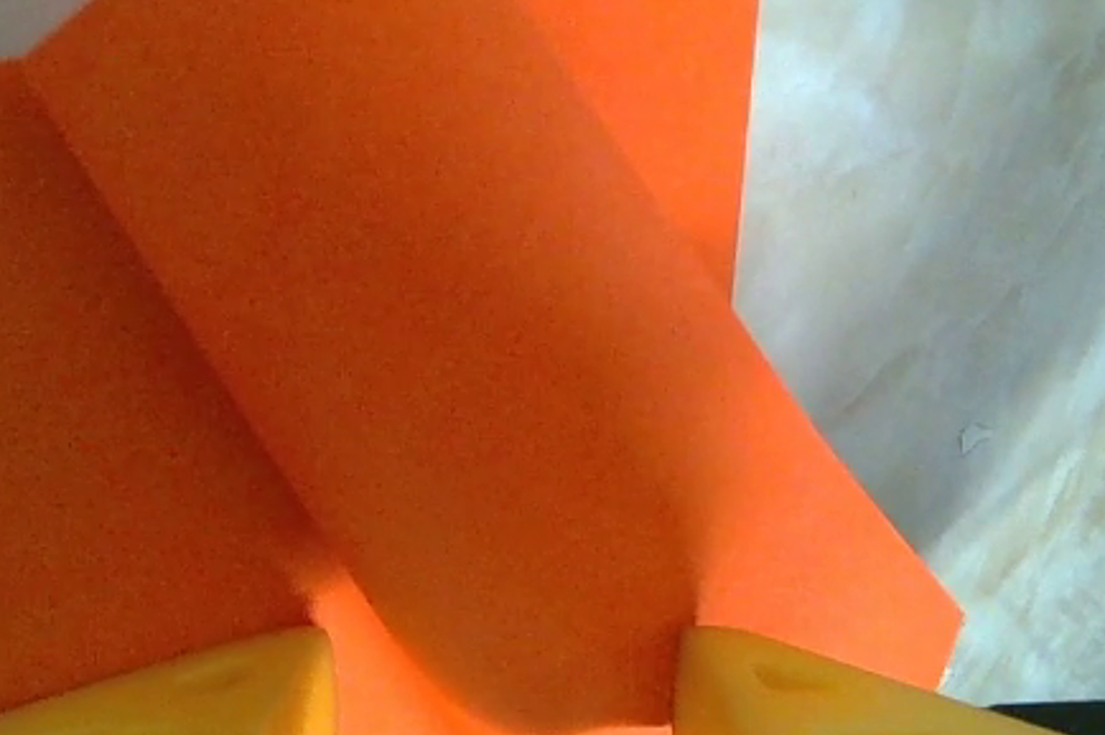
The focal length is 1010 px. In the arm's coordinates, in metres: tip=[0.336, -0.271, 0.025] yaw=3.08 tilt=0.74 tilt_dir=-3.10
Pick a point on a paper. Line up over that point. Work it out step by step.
Paper: pixel (380, 352)
Where the gripper would land: (498, 673)
Offset right in the image ~ -0.009 m
Offset up in the image ~ 0.036 m
Image right, in the arm's axes = (cos(yaw), sin(yaw)) = (cos(3.08), sin(3.08)) = (-0.998, 0.062)
Image up, in the arm's axes = (-sin(yaw), cos(yaw)) = (-0.062, -0.998)
Move = offset right * image right + offset up * image up = -0.009 * (-0.998, 0.062) + 0.036 * (-0.062, -0.998) = (0.007, -0.036) m
Goal = tip + move = (0.336, -0.271) + (0.007, -0.036) = (0.343, -0.307) m
Distance to move = sqrt(0.007**2 + (-0.036)**2) = 0.037 m
Lined up already (within 0.02 m)? 0.037 >= 0.02, so no
